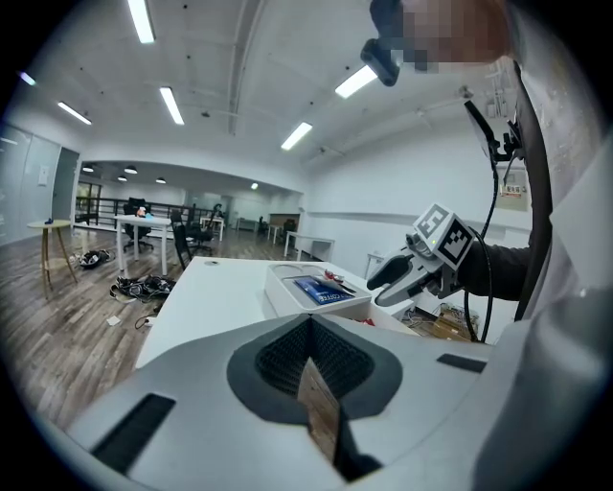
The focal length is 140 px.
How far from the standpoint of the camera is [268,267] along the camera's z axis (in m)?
0.41

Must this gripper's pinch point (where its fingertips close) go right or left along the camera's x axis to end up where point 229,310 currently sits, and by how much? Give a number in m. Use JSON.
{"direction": "left", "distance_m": 0.195}

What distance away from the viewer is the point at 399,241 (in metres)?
2.23

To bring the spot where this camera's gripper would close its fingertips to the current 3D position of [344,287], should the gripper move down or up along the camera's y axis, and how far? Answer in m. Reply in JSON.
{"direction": "down", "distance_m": 0.051}

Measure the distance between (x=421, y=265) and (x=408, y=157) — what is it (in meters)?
2.79

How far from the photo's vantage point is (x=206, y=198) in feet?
13.75

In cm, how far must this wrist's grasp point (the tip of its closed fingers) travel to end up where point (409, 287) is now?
17.4

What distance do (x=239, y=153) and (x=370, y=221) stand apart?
391.8 centimetres

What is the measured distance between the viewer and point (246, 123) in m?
2.90

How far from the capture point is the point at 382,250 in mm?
2498

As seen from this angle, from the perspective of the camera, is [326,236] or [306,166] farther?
[306,166]

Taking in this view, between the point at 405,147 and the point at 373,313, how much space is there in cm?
297.5

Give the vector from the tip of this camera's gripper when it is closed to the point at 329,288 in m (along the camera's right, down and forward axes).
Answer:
(0.037, 0.048, 0.202)

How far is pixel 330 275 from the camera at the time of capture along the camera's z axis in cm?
33.6

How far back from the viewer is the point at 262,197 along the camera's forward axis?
521.0 centimetres

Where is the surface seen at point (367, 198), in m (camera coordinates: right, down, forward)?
(1.199, -0.893, 2.794)

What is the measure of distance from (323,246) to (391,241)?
2.00 m

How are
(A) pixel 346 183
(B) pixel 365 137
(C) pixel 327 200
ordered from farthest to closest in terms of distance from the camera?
(C) pixel 327 200 → (A) pixel 346 183 → (B) pixel 365 137

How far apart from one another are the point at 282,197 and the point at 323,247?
9.245ft

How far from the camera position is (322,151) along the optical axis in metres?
3.15

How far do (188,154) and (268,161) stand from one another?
7.609ft

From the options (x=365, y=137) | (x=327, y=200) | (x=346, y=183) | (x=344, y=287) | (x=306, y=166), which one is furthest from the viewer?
(x=306, y=166)

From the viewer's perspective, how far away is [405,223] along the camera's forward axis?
2149 millimetres

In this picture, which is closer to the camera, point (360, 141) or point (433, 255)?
point (433, 255)

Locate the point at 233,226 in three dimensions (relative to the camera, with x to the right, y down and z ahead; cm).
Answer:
(-280.2, -58.3, 501.4)

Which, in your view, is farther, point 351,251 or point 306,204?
point 306,204

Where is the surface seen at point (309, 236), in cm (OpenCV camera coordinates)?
(2.6, -14.9, 350.6)
